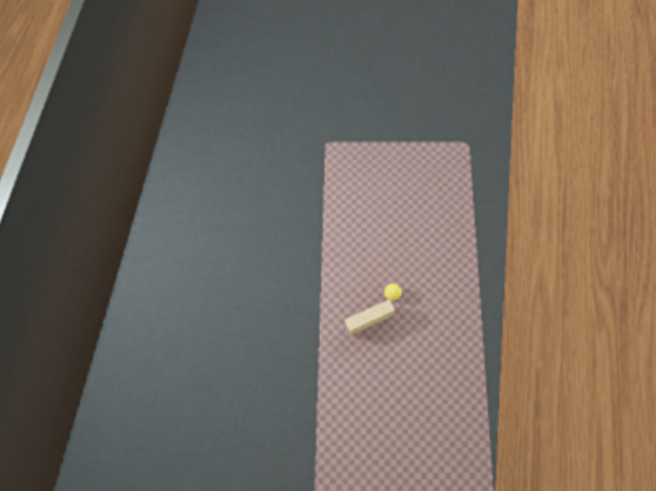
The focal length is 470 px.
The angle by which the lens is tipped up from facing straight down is 22 degrees.
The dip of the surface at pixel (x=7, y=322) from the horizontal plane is 90 degrees.
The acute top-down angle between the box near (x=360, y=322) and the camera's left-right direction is 24 degrees.
